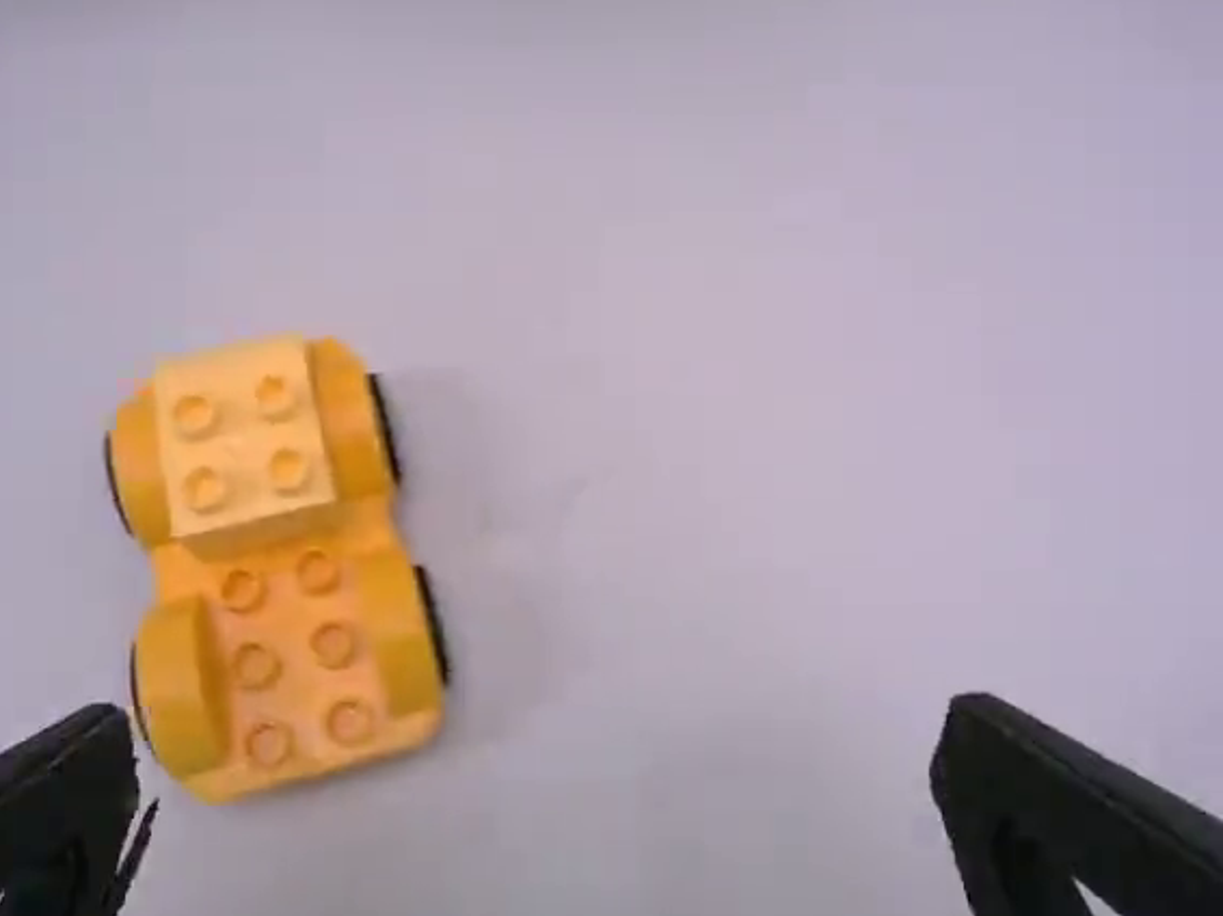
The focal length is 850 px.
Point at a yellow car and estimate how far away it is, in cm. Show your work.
Location: (284, 562)
Opposite edges: (208, 352), (313, 778)
Size in the image = √((313 - 208)² + (778 - 352)²) = 439 px
Real size ≈ 8.9 cm
Distance = focal length · real size / size in the image = 850 · 8.9 / 439 = 17.2 cm
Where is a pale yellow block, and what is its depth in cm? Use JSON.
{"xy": [245, 433], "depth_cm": 17.2}
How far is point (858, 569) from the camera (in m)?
0.211
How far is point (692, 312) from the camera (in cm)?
23.6
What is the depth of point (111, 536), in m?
0.199
